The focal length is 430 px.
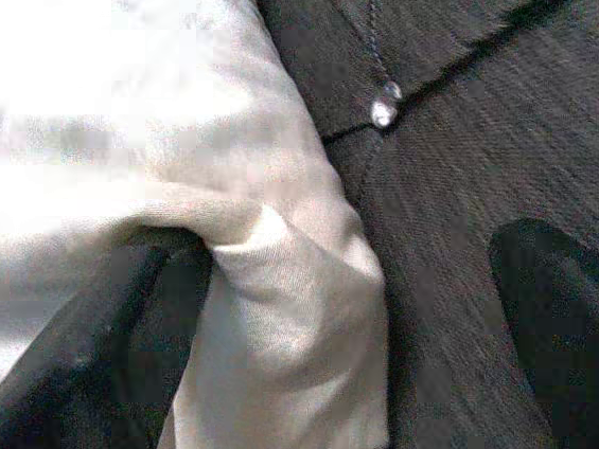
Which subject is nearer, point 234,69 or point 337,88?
point 234,69

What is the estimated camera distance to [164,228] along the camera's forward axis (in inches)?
3.31

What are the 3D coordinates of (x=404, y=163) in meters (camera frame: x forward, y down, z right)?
(0.155, -0.022, 0.038)

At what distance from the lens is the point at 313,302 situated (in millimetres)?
98

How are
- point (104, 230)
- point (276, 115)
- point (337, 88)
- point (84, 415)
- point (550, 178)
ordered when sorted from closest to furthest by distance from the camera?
1. point (84, 415)
2. point (104, 230)
3. point (550, 178)
4. point (276, 115)
5. point (337, 88)

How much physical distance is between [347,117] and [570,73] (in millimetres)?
100

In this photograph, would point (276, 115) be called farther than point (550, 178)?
Yes

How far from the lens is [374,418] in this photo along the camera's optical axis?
0.13m

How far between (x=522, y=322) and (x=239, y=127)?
0.08m

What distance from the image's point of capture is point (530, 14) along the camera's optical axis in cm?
10.6

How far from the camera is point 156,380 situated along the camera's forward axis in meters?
0.07

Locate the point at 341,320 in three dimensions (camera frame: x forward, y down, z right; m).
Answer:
(0.108, 0.024, 0.011)

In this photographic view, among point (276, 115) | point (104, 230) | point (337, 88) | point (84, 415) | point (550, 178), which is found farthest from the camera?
point (337, 88)

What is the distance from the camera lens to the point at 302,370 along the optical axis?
104mm

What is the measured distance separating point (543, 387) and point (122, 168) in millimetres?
95

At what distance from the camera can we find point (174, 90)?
4.48 inches

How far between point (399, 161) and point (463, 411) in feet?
0.28

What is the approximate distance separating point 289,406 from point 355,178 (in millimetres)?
101

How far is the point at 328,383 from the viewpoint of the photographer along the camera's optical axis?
0.11 metres

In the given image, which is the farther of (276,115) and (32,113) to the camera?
(276,115)

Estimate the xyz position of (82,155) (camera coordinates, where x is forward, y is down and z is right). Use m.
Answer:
(0.096, -0.015, -0.047)

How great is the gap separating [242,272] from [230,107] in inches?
1.99

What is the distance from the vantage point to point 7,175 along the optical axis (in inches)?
3.69
